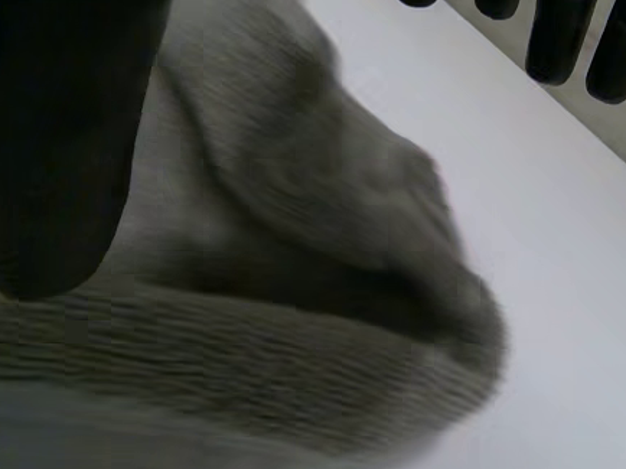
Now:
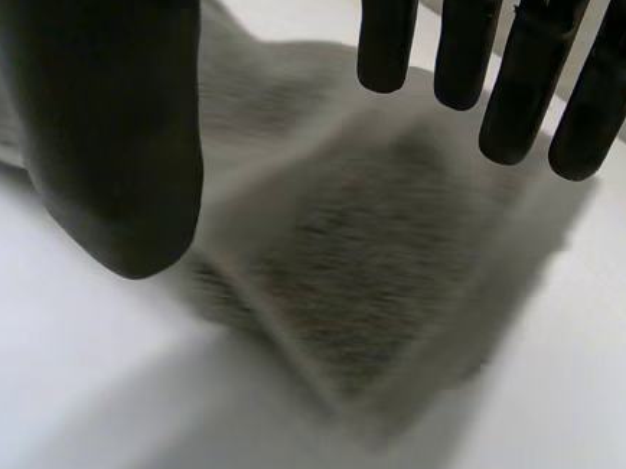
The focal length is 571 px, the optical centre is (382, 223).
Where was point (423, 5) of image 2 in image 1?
[459, 16]
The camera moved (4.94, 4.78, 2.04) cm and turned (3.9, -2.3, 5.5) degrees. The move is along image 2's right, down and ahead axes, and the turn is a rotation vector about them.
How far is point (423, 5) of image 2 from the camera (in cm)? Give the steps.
In image 1: (459, 16)
Lens distortion: small
Corrected for the turn = (459, 16) rotated by (-3.9, 2.3, -5.5) degrees = (462, 51)
Shift in y = 51 - 5 = 46 px
Pixels from centre = 51 - 223 = -172 px
Depth = (focal length × move down - pixels from centre × move ahead) / shift = (571 × 4.78 - (-172) × 2.04) / 46 = (2729.38 - (-350.88)) / 46 = 3080.26 / 46 = 67.0 cm
